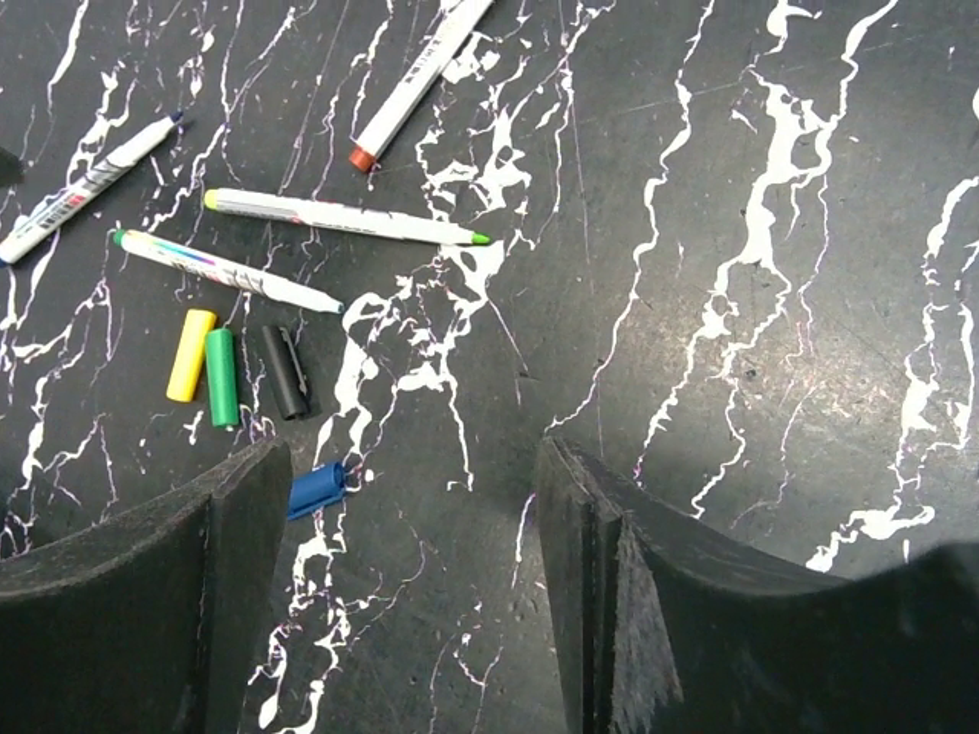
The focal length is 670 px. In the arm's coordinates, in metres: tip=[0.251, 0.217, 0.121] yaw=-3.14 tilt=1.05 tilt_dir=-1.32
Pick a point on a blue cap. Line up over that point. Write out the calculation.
Blue cap: pixel (315, 490)
Where the gripper would land: (529, 452)
Gap right in the picture ~ -0.086 m
Gap up in the picture ~ -0.015 m
Picture right, in the arm's axes = (cos(yaw), sin(yaw)) = (cos(-3.14), sin(-3.14)) = (-1.000, -0.002)
Picture up, in the arm's axes = (-sin(yaw), cos(yaw)) = (0.002, -1.000)
Move = gap right * picture right + gap up * picture up = -0.086 * (-1.000, -0.002) + (-0.015) * (0.002, -1.000) = (0.086, 0.015) m
New position = tip + move = (0.251, 0.217) + (0.086, 0.015) = (0.337, 0.232) m
Length of the move = sqrt(0.086**2 + 0.015**2) = 0.087 m
Lined up before the move (within 0.02 m)? 0.087 >= 0.02, so no
